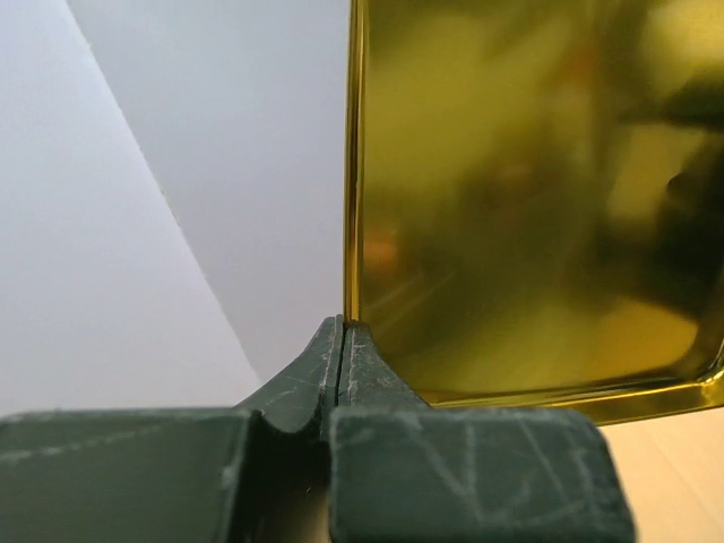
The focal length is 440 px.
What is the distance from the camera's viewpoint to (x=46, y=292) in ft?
1.41

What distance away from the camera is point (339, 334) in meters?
0.12

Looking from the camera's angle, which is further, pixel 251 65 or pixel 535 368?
pixel 251 65

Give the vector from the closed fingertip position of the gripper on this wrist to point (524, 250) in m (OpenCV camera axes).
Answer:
(0.066, -0.027, 0.019)

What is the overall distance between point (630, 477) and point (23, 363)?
68.2 centimetres

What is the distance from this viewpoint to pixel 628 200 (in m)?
0.17

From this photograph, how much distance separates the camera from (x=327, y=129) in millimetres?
607

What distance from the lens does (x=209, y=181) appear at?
2.128 ft

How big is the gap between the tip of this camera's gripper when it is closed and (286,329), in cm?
59.3

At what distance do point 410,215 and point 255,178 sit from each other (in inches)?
21.03

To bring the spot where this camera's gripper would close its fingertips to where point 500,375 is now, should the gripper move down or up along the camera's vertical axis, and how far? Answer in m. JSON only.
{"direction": "down", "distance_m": 0.023}

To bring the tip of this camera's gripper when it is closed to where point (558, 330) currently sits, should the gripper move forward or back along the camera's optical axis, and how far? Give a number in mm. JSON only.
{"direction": "forward", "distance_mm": 32}

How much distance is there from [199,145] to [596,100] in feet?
1.92

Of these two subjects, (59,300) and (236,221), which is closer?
(59,300)

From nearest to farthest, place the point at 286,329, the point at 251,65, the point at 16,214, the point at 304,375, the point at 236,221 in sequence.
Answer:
the point at 304,375
the point at 16,214
the point at 251,65
the point at 236,221
the point at 286,329

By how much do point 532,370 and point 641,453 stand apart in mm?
532

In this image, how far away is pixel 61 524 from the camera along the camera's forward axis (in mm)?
29

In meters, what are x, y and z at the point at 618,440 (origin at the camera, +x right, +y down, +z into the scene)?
(0.354, 0.228, 0.613)

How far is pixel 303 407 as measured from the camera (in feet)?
0.25

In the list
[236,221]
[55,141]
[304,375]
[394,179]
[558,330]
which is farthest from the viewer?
[236,221]

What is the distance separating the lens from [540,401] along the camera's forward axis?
0.18 meters

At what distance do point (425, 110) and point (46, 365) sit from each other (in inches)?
17.15

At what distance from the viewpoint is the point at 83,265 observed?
48.3cm

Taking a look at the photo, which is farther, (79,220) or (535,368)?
(79,220)

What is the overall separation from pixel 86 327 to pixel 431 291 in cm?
44.3

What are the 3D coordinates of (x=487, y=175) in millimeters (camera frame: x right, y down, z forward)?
(43, -36, 157)

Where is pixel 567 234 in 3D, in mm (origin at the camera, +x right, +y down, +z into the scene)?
(78, -17, 171)
